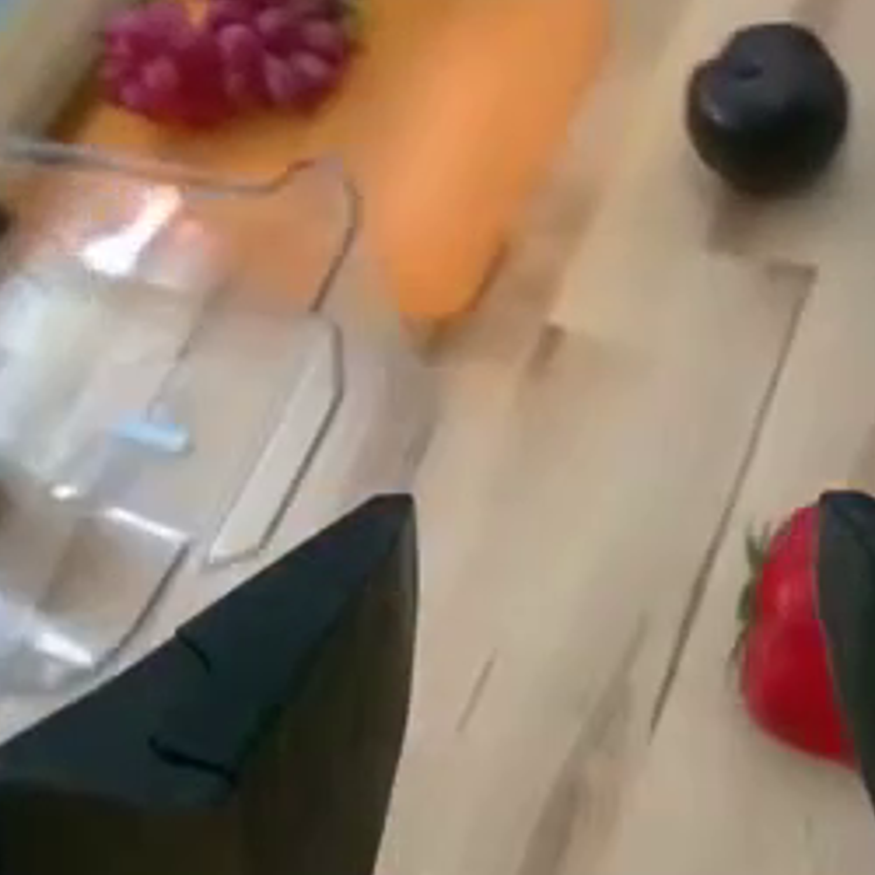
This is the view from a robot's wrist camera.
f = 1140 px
The dark fruit at x=764, y=103 is roughly 5.4 cm across.
As far as I can tell, the dark fruit at x=764, y=103 is 38.4 cm from the camera.
